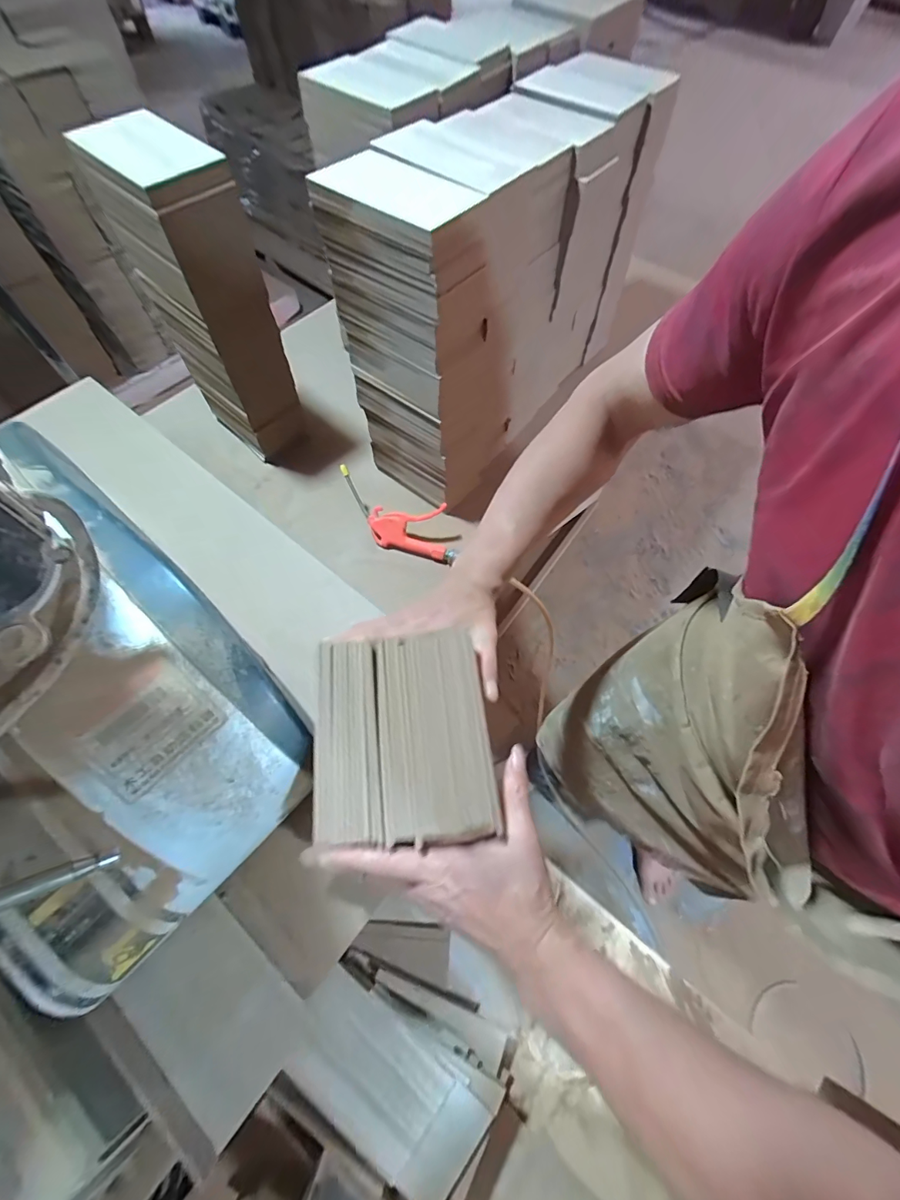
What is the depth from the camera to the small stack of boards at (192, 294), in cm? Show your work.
Edges: (123, 113), (295, 443)
True size across the view ≈ 52.5 cm
Apparent size = √((295 − 123)² + (443 − 113)²) = 372 px
Focal length ≈ 440 px
Depth = focal length × true size / apparent size = 440 × 52.5 / 372 = 62.1 cm
